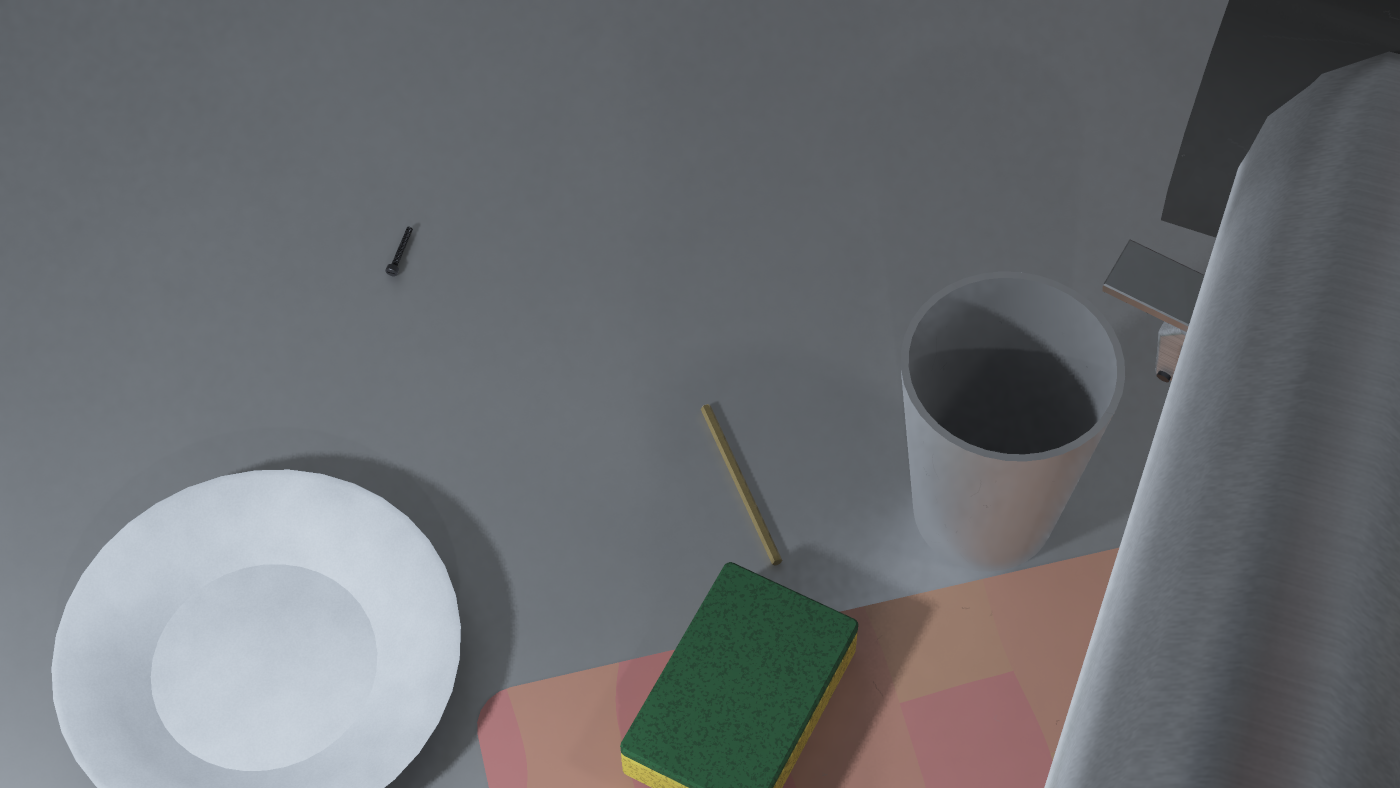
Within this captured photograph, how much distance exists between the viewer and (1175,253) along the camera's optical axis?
1.033 m

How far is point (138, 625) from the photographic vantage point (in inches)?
36.76

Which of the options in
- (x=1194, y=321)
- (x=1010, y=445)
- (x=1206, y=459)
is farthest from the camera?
(x=1010, y=445)

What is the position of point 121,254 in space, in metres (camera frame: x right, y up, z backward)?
(-0.260, 0.063, -1.038)

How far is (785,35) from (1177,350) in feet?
1.405

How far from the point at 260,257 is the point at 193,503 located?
0.450 feet

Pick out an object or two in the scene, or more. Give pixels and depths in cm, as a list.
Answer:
- sponge (740,688): 89.6 cm
- plate (257,640): 93.5 cm

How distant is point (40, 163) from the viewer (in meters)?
1.065

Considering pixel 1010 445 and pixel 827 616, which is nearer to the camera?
pixel 827 616

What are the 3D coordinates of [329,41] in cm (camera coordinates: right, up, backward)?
(-17.6, 16.8, -110.1)

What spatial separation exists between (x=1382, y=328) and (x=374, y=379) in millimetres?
636

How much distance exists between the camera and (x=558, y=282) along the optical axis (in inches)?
40.48

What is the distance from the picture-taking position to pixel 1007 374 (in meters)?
0.936

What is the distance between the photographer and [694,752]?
2.896 ft

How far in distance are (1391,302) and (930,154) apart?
638mm

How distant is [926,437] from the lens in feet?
2.849

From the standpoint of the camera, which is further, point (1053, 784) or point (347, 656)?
point (347, 656)

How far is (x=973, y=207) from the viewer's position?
104.7 cm
